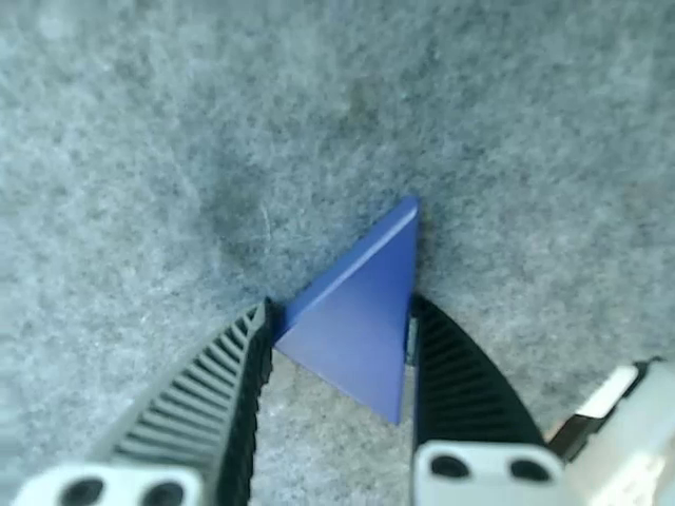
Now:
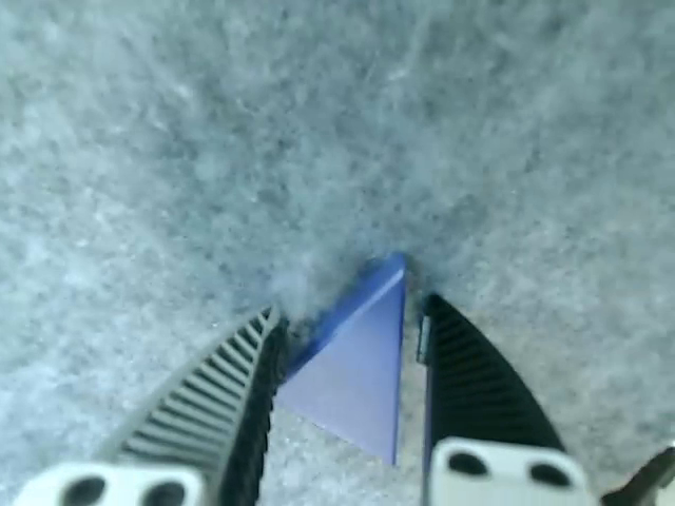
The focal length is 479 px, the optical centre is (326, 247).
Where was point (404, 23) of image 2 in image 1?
out of view
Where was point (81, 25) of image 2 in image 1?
out of view
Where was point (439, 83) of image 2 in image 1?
out of view
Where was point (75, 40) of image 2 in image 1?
out of view
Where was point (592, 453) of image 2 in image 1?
hidden
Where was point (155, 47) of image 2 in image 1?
out of view
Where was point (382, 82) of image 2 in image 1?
out of view
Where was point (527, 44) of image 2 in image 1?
out of view
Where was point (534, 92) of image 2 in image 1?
out of view
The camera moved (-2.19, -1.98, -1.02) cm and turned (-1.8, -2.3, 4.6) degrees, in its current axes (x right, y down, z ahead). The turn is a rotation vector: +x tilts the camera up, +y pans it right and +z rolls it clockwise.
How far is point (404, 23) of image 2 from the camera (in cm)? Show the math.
Match in image 1: out of view, so can't triangulate
Depth by eye ≈ 7.9 cm
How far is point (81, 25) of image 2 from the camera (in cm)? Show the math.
Match in image 1: out of view, so can't triangulate
Depth by eye ≈ 7.3 cm
